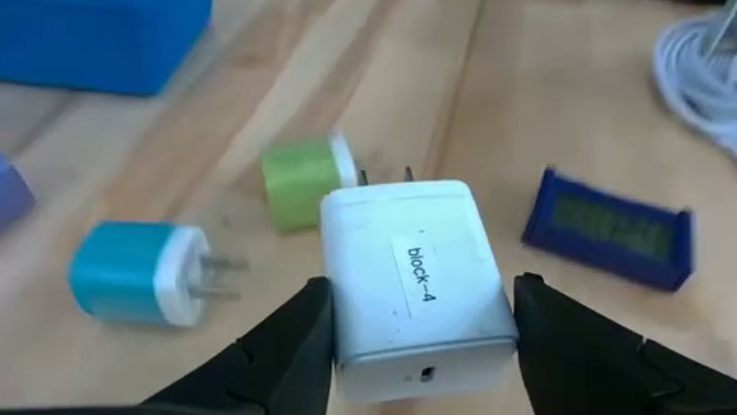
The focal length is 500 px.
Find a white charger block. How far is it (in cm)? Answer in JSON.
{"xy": [426, 324], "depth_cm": 9.8}
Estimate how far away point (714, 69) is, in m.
0.258
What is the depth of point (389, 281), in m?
0.103
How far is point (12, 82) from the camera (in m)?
0.258
